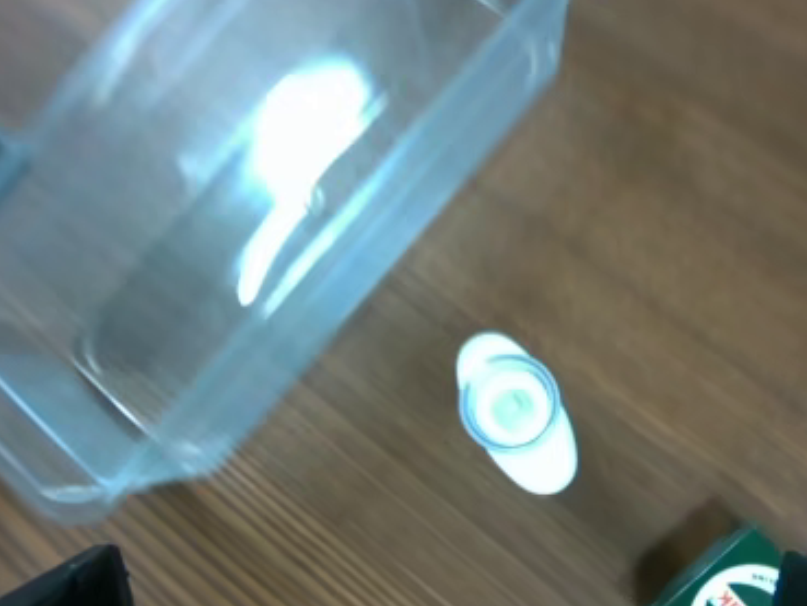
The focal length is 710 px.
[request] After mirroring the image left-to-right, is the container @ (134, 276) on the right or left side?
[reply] Right
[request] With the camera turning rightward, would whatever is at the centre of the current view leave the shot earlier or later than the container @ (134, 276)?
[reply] Later
